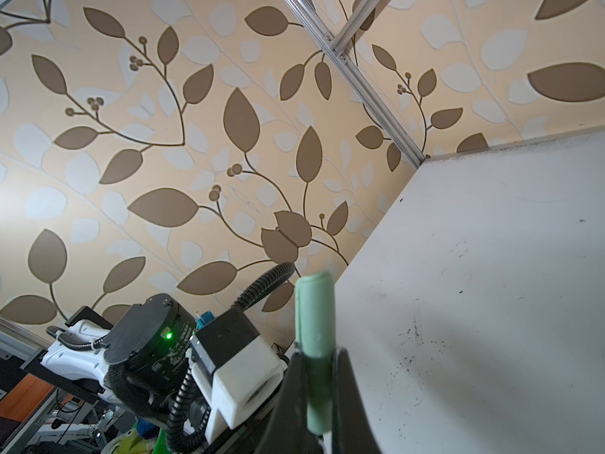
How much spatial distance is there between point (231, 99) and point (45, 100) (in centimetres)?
39.5

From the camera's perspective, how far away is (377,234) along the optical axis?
0.733 metres

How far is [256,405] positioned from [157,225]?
25.33 inches

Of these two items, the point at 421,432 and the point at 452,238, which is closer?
the point at 421,432

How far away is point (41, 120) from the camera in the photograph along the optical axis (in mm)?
594

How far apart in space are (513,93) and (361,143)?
1.313 ft

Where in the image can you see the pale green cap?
(314, 314)

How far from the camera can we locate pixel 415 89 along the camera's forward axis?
645 mm

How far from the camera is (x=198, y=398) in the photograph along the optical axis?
8.35 inches

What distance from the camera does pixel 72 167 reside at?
2.031ft

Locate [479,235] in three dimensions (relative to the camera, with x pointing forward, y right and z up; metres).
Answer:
(0.453, 0.330, -0.015)

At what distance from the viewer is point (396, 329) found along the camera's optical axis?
47.1cm

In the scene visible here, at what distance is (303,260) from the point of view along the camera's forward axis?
0.794 meters

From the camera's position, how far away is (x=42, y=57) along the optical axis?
0.581 m

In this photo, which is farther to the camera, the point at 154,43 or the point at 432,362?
the point at 154,43

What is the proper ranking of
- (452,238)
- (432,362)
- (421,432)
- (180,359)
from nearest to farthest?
1. (180,359)
2. (421,432)
3. (432,362)
4. (452,238)

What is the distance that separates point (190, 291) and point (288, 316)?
0.953ft

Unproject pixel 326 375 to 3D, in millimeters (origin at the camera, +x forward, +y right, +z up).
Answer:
(88, 9, -48)
